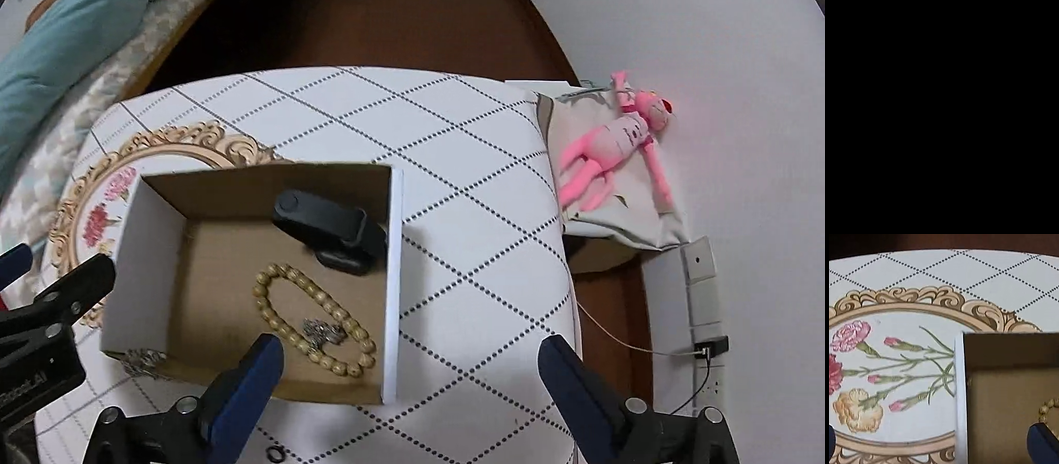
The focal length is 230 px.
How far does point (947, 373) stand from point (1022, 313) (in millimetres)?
114

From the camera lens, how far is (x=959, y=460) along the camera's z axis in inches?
5.15

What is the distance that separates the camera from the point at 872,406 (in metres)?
0.21

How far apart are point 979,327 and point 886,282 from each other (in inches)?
5.14

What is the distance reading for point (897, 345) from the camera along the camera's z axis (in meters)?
0.24

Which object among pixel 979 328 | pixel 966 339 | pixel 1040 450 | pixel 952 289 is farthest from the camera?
pixel 952 289

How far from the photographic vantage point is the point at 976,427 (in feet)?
0.67

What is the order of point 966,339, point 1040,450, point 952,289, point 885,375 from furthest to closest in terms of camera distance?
point 952,289
point 885,375
point 966,339
point 1040,450

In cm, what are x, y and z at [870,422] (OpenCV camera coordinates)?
(-7.0, 7.0, 20.8)

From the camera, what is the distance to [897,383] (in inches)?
8.87

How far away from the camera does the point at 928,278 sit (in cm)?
28.3

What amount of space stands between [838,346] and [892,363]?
69mm

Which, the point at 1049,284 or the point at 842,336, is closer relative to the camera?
the point at 842,336

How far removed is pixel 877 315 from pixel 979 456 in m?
0.19

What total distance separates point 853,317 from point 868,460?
0.16m

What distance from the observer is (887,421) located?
0.21 meters

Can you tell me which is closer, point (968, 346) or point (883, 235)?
point (968, 346)

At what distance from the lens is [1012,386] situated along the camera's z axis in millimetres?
222

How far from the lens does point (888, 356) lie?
0.24 metres

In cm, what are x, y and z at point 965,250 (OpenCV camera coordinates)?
(3.2, -13.7, 30.6)

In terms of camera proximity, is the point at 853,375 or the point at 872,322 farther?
the point at 872,322

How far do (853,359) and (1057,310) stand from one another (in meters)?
0.25

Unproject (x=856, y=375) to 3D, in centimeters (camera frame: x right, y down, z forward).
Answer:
(-9.0, 2.8, 22.8)
